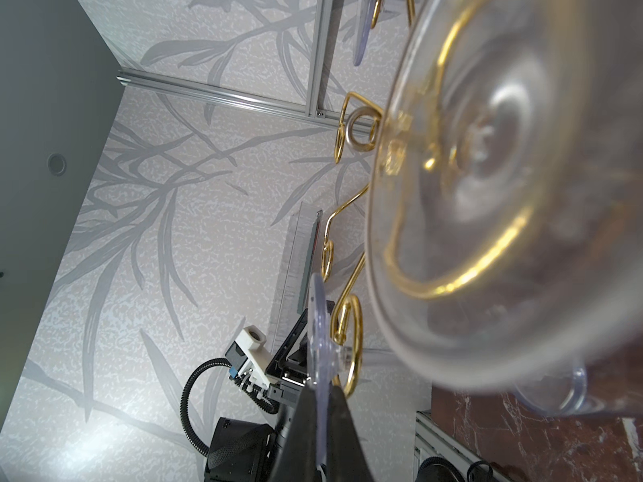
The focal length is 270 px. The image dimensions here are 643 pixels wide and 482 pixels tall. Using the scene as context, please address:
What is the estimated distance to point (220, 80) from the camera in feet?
2.53

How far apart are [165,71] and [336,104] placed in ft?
1.61

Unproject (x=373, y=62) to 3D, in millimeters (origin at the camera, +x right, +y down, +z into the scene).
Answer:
(126, -403, 658)

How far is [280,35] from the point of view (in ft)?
2.06

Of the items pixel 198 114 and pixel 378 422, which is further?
pixel 198 114

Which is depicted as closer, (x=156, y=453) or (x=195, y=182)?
(x=156, y=453)

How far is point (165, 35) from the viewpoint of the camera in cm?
66.4

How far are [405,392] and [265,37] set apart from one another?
88.7cm

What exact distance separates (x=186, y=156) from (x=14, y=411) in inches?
26.60

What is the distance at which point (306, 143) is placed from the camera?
2.707ft

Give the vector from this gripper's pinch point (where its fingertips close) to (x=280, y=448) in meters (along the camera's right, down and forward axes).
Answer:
(-0.049, 0.192, 0.242)

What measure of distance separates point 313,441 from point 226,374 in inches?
26.91

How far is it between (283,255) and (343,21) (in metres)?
0.52

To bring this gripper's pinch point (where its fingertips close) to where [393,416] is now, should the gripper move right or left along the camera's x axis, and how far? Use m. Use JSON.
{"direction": "right", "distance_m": 0.183}

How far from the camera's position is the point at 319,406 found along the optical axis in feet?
0.28

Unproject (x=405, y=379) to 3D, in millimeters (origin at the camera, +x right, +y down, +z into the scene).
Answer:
(219, 340, 708)

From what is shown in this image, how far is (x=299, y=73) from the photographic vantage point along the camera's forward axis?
715 mm

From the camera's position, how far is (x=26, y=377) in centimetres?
60.4

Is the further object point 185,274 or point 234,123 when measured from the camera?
point 234,123

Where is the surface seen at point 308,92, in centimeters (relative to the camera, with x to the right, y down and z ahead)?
(-3.5, -37.9, 74.6)

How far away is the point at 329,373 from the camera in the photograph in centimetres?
8.7

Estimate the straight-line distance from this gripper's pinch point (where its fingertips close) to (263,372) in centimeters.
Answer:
27.2

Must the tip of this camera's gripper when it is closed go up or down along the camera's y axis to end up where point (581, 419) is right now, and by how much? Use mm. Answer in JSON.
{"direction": "down", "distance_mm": 148}

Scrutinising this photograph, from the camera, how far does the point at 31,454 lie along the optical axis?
0.57 m

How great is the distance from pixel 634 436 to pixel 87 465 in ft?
3.05
